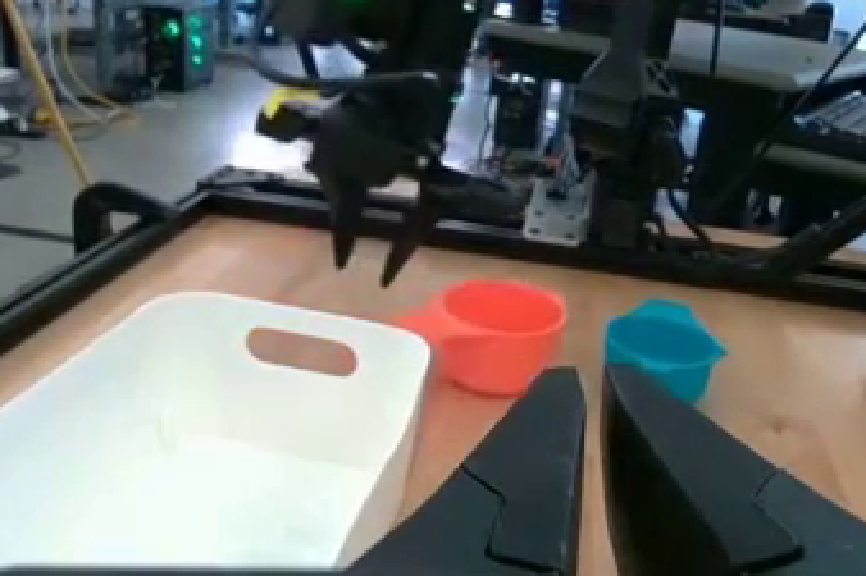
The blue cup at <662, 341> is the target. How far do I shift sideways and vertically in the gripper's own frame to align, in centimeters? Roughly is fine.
8 cm right, then 17 cm down
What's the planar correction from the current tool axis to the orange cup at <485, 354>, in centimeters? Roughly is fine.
3 cm left, then 16 cm down
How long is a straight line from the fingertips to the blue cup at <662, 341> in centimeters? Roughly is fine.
about 43 cm
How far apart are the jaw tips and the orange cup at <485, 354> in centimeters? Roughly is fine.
about 39 cm
